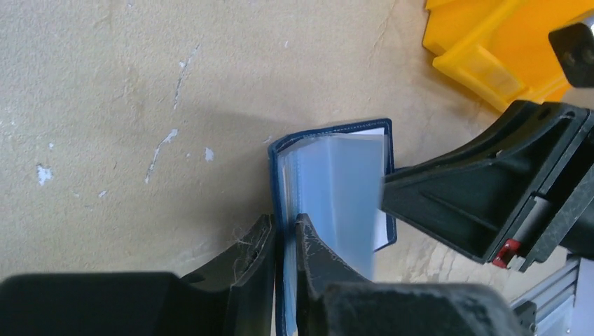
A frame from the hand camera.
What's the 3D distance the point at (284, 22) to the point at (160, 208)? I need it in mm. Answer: 128 millimetres.
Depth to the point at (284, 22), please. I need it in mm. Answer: 180 millimetres.
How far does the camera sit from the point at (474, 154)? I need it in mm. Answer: 190 millimetres.
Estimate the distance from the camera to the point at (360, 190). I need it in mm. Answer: 195 millimetres.
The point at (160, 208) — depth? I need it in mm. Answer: 155 millimetres.
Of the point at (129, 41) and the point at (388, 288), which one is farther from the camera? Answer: The point at (129, 41).
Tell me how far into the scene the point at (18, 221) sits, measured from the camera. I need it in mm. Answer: 125 millimetres.
